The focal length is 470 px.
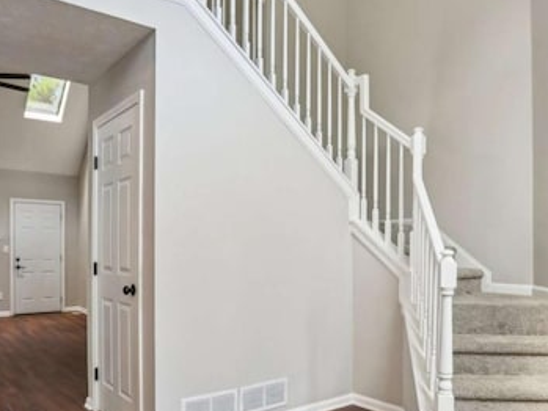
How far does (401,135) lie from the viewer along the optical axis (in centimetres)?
331

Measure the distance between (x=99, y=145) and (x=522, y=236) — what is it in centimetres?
339

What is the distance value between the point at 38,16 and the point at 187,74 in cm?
85

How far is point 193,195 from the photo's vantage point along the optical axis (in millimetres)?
2931

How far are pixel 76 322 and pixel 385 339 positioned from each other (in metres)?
5.96

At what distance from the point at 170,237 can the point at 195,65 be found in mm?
1094

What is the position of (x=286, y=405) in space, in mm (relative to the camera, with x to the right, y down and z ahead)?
(91, 1424, 3251)

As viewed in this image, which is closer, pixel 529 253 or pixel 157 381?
pixel 157 381

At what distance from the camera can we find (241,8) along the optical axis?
499 centimetres

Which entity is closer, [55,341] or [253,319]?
[253,319]

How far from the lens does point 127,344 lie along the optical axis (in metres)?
3.07

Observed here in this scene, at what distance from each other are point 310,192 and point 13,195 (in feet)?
23.1

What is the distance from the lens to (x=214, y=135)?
3051mm

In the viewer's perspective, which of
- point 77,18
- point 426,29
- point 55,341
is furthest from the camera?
point 55,341

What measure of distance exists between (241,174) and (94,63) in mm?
1354

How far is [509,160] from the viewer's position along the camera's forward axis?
12.4 ft

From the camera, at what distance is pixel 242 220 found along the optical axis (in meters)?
3.14

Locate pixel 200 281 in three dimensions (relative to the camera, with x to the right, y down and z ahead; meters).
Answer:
(-0.46, 0.48, 2.92)

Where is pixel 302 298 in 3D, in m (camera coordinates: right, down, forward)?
(0.21, 0.69, 3.39)

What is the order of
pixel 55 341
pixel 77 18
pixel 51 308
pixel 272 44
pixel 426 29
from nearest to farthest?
1. pixel 77 18
2. pixel 272 44
3. pixel 426 29
4. pixel 55 341
5. pixel 51 308

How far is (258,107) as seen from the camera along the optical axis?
3.27m

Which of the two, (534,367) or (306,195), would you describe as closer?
(534,367)

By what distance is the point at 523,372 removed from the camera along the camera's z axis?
2855 millimetres
